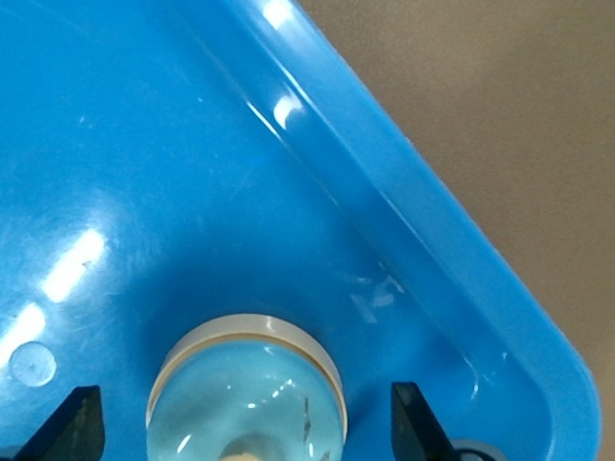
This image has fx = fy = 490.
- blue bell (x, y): (246, 413)
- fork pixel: Not in view
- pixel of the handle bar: No handle bar visible
